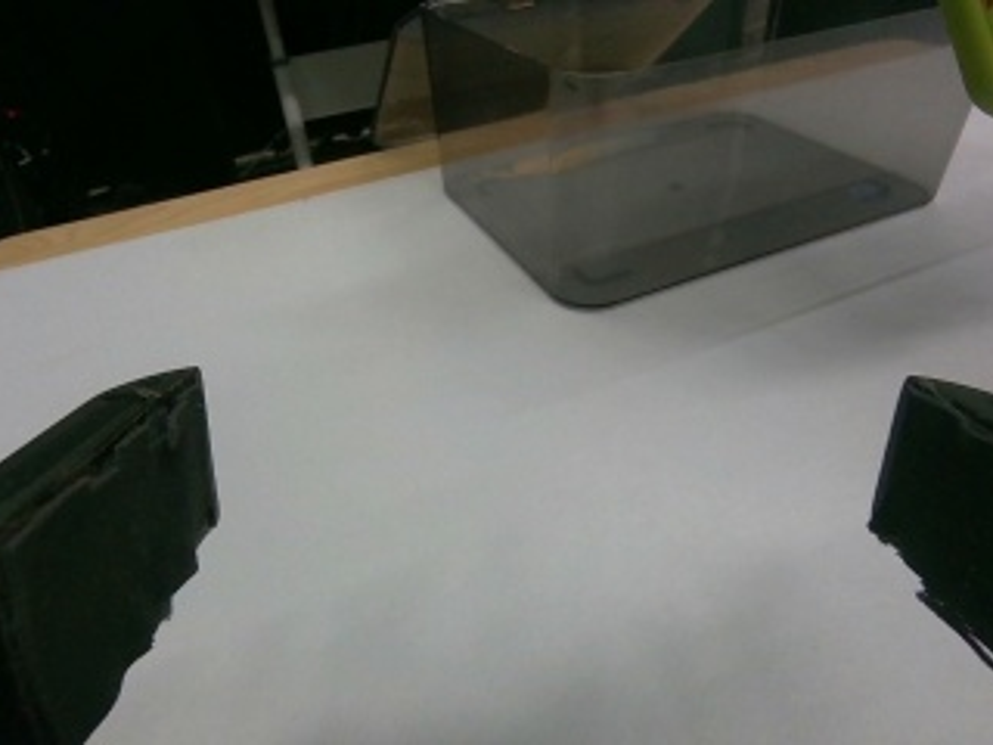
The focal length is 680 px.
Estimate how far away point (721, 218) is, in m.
0.290
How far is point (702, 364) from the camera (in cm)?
26.2
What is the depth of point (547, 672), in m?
0.173
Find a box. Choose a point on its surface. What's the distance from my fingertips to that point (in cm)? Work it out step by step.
Where the fingertips would meet: pixel (538, 417), depth ~ 11.4 cm
Box: pixel (647, 162), depth ~ 25.7 cm
Forward = object depth - fingertip depth = 25.7 - 11.4 = 14.3 cm
Right of the fingertips ~ 5.4 cm
Down from the fingertips ~ -8.8 cm
Distance = sqrt(forward**2 + right**2 + down**2) = sqrt(14.3**2 + 5.4**2 + (-8.8)**2) = 17.6 cm
